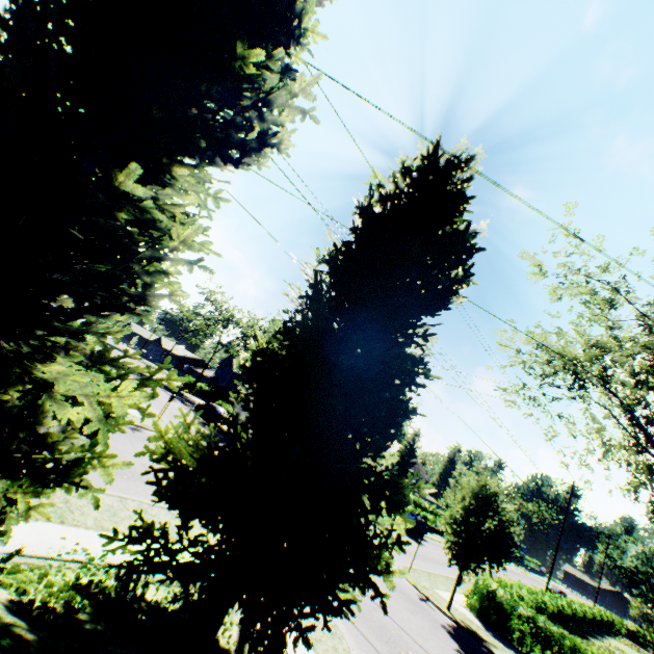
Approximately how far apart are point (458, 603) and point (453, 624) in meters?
3.73

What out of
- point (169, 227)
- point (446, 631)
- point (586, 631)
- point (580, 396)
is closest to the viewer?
point (169, 227)

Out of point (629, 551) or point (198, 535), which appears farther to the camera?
point (629, 551)

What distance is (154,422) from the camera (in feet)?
20.3

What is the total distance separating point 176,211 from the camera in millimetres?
4473

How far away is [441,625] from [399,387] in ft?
44.2

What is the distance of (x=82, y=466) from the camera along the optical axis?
3.90 meters

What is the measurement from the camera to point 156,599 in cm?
614

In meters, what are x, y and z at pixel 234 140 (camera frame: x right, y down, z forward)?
(-1.49, -3.00, 5.33)

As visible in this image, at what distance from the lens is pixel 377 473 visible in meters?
6.06

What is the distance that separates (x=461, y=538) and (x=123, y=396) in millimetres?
17460

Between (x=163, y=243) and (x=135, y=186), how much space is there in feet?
2.16

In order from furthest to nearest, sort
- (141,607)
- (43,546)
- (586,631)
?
(586,631), (43,546), (141,607)

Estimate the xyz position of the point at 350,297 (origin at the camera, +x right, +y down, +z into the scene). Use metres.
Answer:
(0.56, -0.69, 7.73)

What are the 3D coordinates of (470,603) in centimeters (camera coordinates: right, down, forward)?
(744, 1431, 1737)

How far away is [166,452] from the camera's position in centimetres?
589

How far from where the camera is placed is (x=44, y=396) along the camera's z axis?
3.56 meters

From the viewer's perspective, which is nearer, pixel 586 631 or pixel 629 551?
pixel 586 631

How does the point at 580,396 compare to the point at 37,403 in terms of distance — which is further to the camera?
the point at 580,396

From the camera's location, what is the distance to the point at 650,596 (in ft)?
188

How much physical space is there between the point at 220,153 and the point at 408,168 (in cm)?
459

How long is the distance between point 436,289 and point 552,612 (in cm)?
3311

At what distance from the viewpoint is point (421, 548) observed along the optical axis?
93.4 feet
